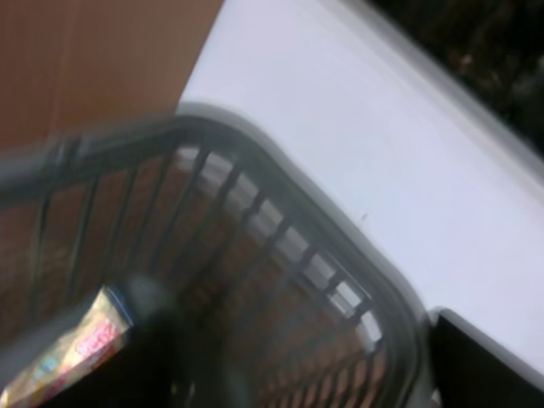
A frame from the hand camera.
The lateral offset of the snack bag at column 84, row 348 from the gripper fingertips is 234 mm left.
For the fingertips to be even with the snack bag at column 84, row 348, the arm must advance 228 mm.
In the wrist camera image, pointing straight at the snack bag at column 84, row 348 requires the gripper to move down.
